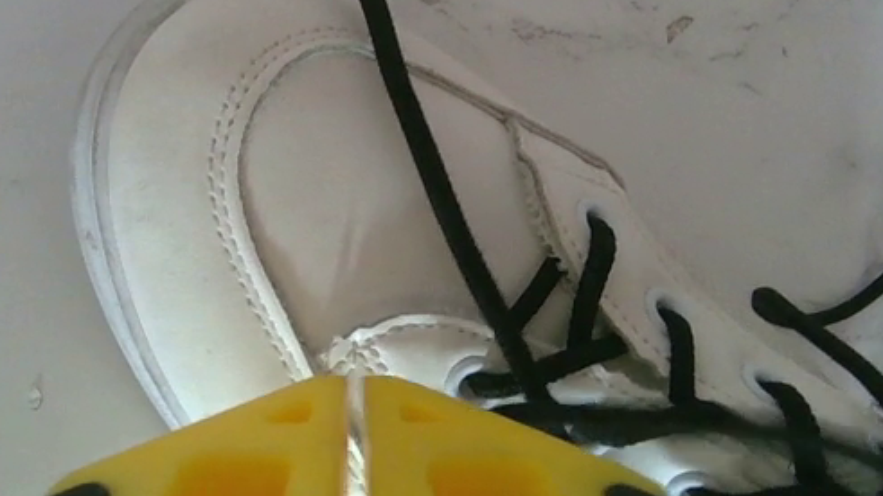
Seen from the camera, the shoe lies at a depth of 4.3 inches.
Lining up the fingers on the shoe means moving them 0.5 inches left and 0.6 inches up.
